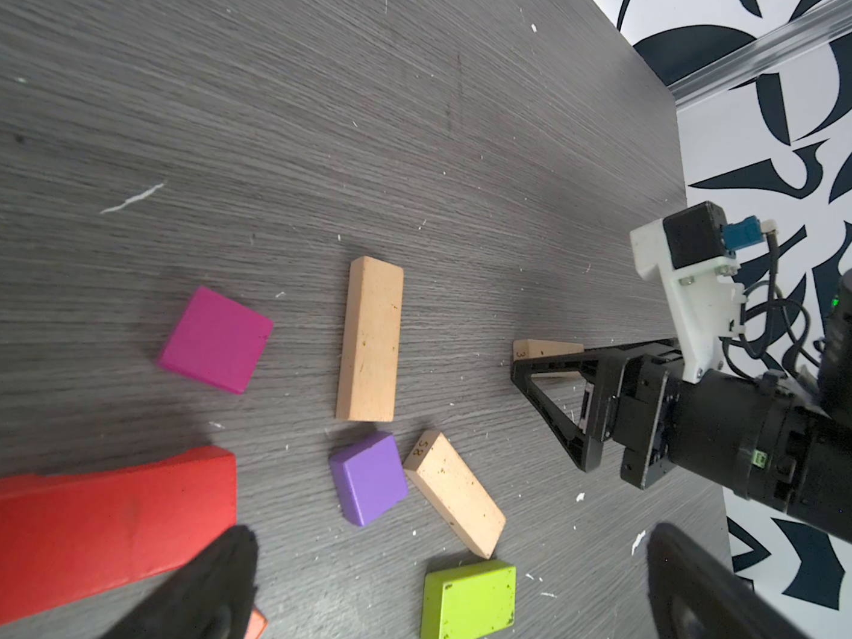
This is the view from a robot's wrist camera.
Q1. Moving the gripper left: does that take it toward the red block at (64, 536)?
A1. yes

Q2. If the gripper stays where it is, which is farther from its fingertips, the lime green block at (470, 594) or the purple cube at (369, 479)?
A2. lime green block

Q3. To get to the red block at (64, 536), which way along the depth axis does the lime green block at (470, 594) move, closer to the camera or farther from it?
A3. closer

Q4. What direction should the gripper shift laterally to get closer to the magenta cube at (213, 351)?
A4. left

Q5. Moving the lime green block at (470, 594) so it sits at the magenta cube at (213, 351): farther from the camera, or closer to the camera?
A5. closer

